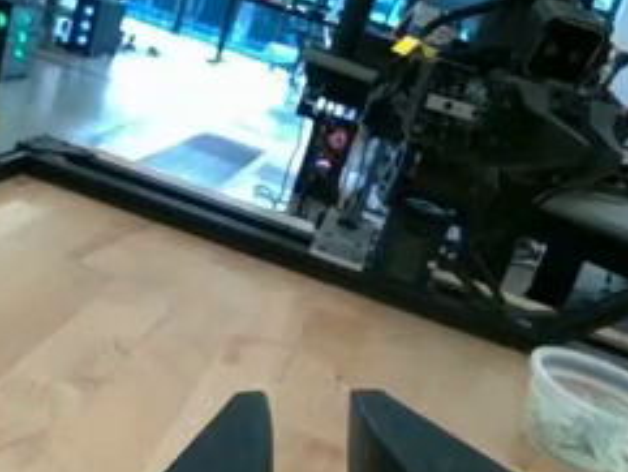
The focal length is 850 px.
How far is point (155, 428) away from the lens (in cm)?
44.8

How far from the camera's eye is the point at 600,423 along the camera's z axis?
1.849ft

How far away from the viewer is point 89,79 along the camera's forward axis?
4.786m

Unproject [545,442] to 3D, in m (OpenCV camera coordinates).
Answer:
(0.156, 0.141, 0.589)

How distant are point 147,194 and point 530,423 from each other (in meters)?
0.399

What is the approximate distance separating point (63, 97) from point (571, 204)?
11.552ft

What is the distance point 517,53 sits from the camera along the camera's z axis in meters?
0.636

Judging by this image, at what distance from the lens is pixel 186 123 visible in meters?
4.485

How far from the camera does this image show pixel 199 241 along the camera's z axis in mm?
771

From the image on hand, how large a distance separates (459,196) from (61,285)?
0.355 meters

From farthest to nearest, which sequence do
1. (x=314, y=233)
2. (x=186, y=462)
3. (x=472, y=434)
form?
(x=314, y=233), (x=472, y=434), (x=186, y=462)

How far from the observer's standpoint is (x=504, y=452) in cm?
56.5

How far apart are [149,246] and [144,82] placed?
14.779 ft

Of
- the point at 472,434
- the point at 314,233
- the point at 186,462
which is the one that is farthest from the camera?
the point at 314,233

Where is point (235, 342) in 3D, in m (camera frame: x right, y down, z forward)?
(-0.057, 0.075, 0.589)

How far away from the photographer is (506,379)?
0.690m

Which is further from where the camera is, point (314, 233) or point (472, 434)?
point (314, 233)

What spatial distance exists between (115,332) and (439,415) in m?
0.226

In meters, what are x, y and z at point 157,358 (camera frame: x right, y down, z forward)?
(-0.100, 0.078, 0.524)

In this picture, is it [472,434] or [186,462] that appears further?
[472,434]

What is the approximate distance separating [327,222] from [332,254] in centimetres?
5.0

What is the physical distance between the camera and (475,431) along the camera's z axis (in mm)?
580
